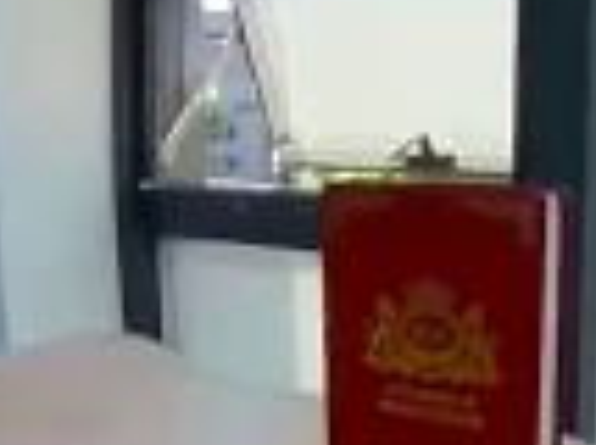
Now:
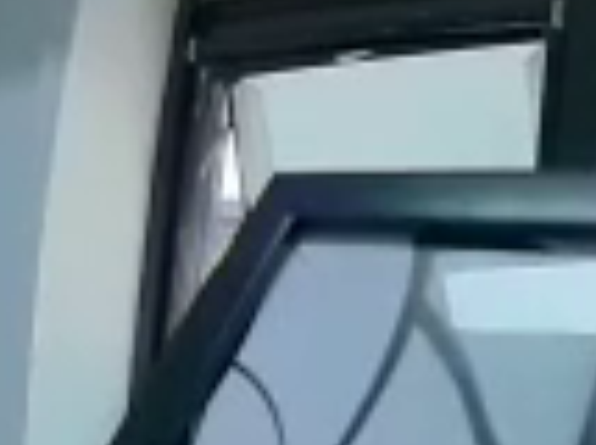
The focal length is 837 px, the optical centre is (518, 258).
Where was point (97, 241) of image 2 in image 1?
[57, 34]
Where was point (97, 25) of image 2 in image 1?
out of view
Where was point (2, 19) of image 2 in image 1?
out of view
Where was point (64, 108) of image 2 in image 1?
out of view
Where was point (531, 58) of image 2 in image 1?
out of view
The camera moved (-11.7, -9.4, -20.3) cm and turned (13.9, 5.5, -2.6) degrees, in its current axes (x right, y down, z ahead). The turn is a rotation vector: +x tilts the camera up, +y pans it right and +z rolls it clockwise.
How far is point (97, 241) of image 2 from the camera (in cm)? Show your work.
Match in image 1: (57, 34)
Lens distortion: too large to triangulate
Depth by eye ~ 154.9 cm
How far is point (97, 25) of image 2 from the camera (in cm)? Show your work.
Match in image 1: out of view, so can't triangulate
Depth by eye ~ 153.2 cm
